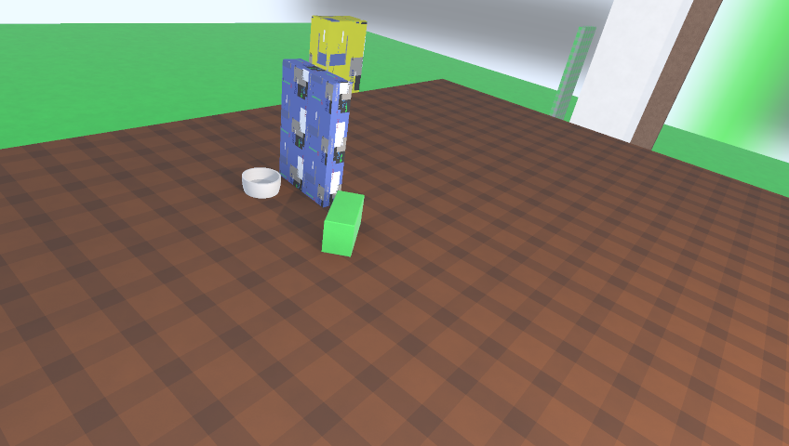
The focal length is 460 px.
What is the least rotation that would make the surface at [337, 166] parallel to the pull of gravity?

0 deg

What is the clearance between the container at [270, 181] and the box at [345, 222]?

83 mm

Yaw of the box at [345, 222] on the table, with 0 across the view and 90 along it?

85 deg

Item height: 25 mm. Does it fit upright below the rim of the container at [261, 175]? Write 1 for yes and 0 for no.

0

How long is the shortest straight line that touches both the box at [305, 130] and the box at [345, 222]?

28 mm

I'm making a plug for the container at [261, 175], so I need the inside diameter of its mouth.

42 mm

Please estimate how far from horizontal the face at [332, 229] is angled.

90 deg

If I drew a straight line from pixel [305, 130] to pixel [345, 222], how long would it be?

143 mm

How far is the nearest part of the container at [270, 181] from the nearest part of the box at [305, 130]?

18 mm

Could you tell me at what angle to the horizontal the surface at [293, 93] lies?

90 deg

